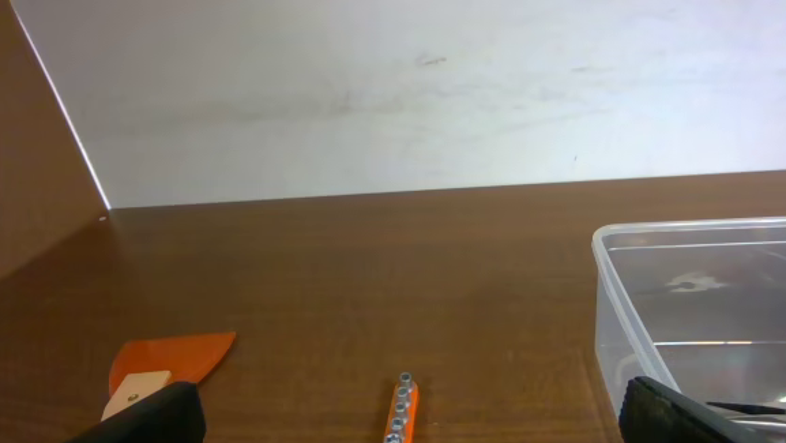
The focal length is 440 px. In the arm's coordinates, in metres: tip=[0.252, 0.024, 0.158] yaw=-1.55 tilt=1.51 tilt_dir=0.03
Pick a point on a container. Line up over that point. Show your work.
Container: pixel (724, 304)
Going straight down, the gripper lands: below the image
Error right in the image ≈ 0.211 m
Error up in the image ≈ 0.190 m
Image right, in the arm's axes = (cos(yaw), sin(yaw)) = (cos(-1.55), sin(-1.55)) = (0.021, -1.000)
Image up, in the arm's axes = (-sin(yaw), cos(yaw)) = (1.000, 0.021)
Move = error right × image right + error up × image up = 0.211 × (0.021, -1.000) + 0.190 × (1.000, 0.021) = (0.194, -0.207) m
Goal = tip + move = (0.252, 0.024) + (0.194, -0.207) = (0.446, -0.183) m
Distance to move = √(0.194² + (-0.207)²) = 0.284 m
Lined up before moving (within 0.02 m)? 0.284 ≥ 0.02, so no
